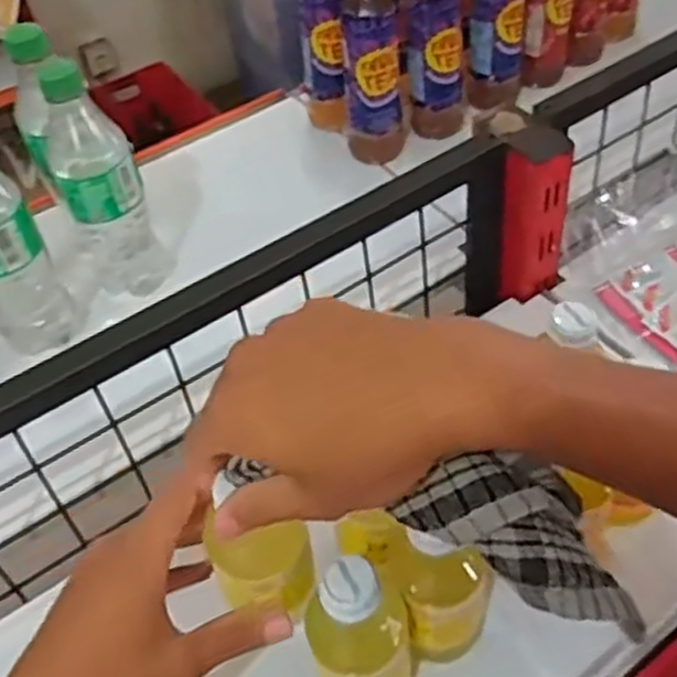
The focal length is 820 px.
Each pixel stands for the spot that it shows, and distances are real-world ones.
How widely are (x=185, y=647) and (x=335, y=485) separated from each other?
126mm

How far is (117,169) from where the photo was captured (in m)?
0.602

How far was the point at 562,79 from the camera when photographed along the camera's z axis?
33.77 inches

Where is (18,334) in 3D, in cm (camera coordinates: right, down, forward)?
(-25.7, -0.4, 65.8)

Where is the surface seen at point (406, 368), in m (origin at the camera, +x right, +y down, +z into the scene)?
(0.024, 0.010, 0.294)

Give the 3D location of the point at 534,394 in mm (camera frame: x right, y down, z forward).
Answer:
(70, 19, 298)

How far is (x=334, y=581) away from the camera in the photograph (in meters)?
0.391

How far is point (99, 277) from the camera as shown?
69.9 centimetres

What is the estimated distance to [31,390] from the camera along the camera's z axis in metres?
0.474

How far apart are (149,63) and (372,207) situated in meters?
2.293

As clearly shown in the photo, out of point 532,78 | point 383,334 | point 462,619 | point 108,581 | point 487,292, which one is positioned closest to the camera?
point 383,334

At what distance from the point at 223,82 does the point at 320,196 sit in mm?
1986

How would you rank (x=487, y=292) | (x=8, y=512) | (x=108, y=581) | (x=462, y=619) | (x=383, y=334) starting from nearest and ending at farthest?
(x=383, y=334) < (x=108, y=581) < (x=462, y=619) < (x=8, y=512) < (x=487, y=292)

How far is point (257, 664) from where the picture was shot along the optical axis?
0.497 metres

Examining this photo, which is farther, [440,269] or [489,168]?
[440,269]

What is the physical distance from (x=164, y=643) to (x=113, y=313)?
36.2 centimetres

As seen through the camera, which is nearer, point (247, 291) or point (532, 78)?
point (247, 291)

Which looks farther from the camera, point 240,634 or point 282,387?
point 240,634

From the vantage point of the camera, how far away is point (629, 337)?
24.20 inches

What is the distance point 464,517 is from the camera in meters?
0.336

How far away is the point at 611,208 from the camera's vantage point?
0.663 m

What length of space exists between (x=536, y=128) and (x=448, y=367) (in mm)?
344

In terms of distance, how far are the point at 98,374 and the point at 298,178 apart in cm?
36.1
